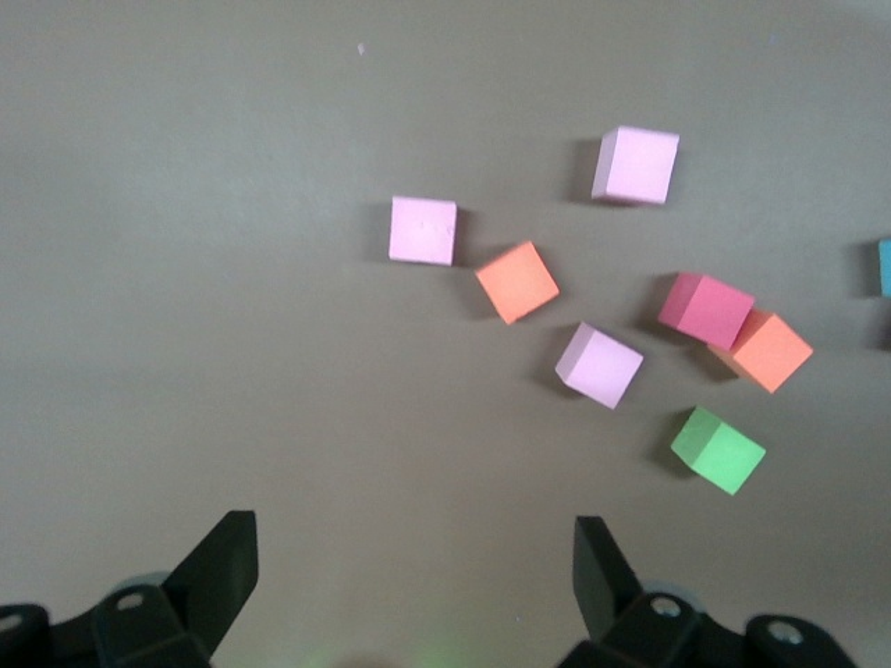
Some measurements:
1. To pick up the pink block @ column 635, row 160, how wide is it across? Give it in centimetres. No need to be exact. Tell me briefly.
Approximately 7 cm.
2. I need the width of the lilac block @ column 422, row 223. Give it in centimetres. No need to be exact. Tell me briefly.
Just about 6 cm.
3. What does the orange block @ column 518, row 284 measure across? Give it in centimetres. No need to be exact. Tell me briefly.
Best guess: 6 cm.
